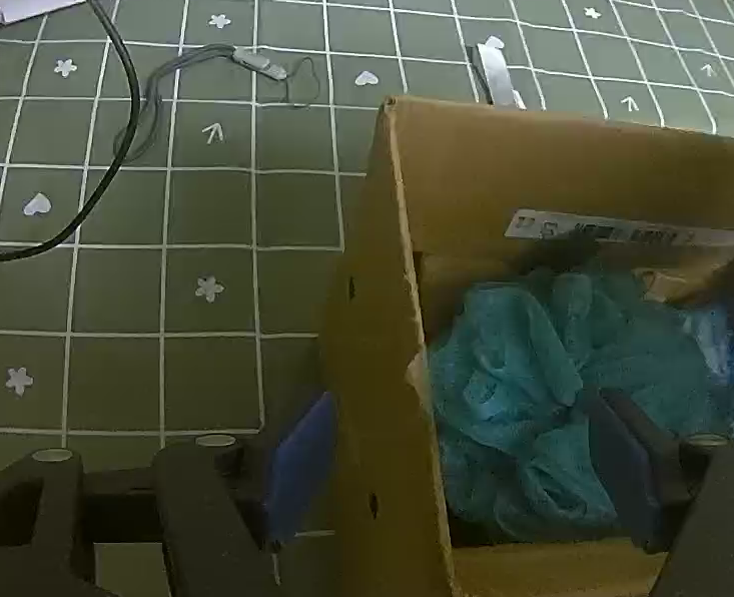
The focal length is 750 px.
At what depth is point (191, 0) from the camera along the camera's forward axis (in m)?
0.467

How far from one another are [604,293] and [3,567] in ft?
0.827

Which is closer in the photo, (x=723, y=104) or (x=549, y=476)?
(x=549, y=476)

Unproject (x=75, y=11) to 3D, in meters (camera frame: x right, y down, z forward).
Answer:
(-0.200, -0.185, 0.445)

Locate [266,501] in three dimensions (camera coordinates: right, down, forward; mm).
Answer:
(-14, 28, 99)

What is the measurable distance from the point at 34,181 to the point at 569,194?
286mm

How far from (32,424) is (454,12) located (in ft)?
1.293

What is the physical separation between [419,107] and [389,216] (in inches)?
1.55

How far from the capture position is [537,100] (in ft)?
1.580

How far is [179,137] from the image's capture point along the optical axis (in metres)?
0.415

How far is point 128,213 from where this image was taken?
15.24 inches

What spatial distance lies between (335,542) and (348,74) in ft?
0.942

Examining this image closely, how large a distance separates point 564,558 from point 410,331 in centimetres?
9.9

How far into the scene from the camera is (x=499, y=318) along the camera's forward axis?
0.275 meters

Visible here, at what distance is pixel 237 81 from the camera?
44.1 centimetres

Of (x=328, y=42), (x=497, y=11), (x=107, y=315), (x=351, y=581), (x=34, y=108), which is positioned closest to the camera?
(x=351, y=581)

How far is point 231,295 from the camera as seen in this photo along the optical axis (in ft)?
1.241

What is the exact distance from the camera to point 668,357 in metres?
0.268

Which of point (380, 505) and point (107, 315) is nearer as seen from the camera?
point (380, 505)

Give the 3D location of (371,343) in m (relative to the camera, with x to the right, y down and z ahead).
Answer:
(0.001, 0.015, 0.249)

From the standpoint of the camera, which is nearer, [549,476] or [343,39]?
[549,476]

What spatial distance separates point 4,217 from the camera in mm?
371

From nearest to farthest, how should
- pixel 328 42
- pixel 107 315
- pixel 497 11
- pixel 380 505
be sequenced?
pixel 380 505 < pixel 107 315 < pixel 328 42 < pixel 497 11
